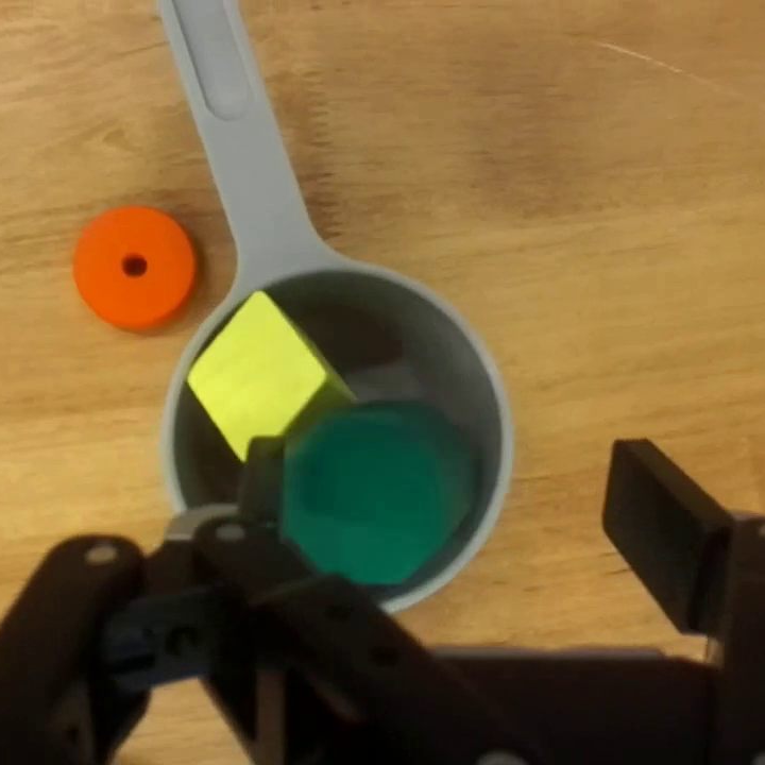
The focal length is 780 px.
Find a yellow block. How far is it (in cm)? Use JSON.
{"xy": [259, 376], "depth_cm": 18.1}
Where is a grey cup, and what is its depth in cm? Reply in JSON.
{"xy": [459, 368], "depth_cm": 21.2}
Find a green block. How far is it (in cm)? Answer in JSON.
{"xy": [368, 499], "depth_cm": 17.9}
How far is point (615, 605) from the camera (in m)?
0.255
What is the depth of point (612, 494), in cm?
16.2
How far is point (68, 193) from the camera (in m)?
0.241
